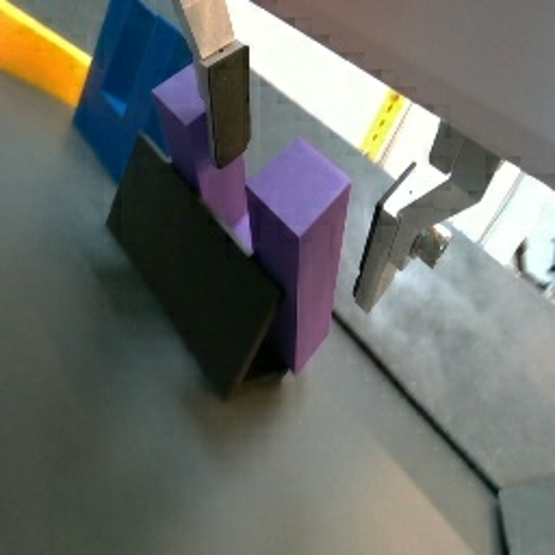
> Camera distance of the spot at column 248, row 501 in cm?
12.6
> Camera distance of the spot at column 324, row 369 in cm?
26.2
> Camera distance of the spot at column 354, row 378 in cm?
28.7
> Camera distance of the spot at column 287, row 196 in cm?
13.0
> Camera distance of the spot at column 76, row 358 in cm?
12.4
